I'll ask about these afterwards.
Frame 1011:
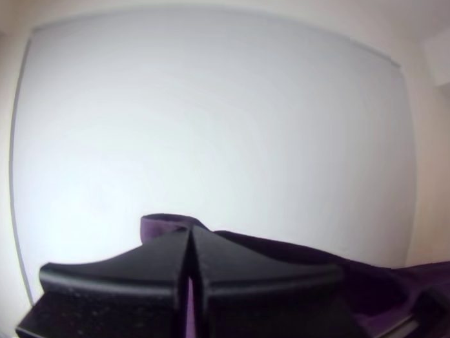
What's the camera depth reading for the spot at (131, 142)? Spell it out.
twenty-five inches
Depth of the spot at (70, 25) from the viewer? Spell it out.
twenty-three inches
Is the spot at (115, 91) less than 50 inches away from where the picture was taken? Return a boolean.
true
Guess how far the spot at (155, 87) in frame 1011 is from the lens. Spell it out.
twenty-six inches
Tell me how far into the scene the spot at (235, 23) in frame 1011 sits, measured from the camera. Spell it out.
twenty-seven inches
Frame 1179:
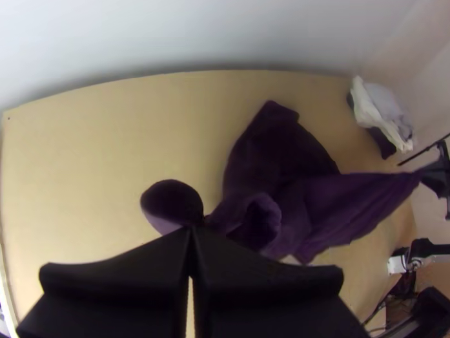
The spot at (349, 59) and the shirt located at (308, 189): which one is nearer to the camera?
the shirt located at (308, 189)
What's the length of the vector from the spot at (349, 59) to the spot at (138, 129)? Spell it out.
thirty-nine inches
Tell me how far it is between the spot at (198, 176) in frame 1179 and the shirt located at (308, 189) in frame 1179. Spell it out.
eight inches
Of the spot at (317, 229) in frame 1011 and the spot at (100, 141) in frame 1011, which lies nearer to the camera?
the spot at (100, 141) in frame 1011
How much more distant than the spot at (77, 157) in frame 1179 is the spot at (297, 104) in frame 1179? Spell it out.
nine inches
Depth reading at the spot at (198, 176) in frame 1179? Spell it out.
sixteen inches
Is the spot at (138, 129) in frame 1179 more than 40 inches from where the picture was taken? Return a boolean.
false
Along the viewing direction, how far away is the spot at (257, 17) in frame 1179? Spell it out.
twenty inches
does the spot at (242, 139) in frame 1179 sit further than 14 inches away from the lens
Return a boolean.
true
